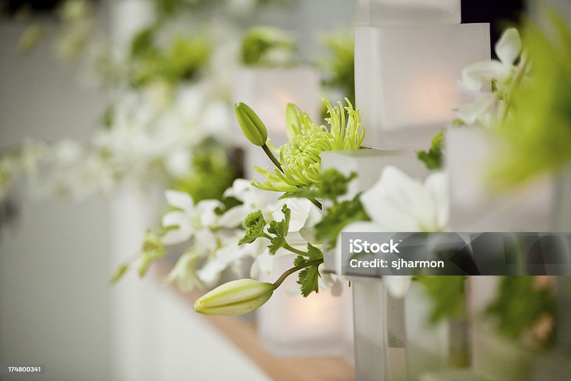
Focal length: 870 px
Give me the range from the camera to pixel <510, 228>.
1: 1233mm
2: 799mm
=> 2: 799mm
Find the depth of the flower stem at <282, 171>.
1: 411mm
2: 629mm
3: 960mm
=> 3: 960mm
I'd like the distance from the camera to the white frosted lantern at <412, 79>.
1: 3600mm
2: 916mm
3: 7136mm
4: 1816mm
=> 2: 916mm
camera to the green lily bud at <235, 298> distance pls
1: 907mm
2: 646mm
=> 1: 907mm
Where along the depth axis is the green spider chrysanthemum, counting from the camera?
1: 958mm
2: 1904mm
3: 483mm
4: 3782mm
=> 1: 958mm
How far is the white lily flower at <403, 211> from where the picture was taken?
1: 818mm
2: 396mm
3: 570mm
=> 1: 818mm
How far does pixel <470, 41> lie from the point of view of this shot?
1: 920mm
2: 1360mm
3: 623mm
=> 1: 920mm
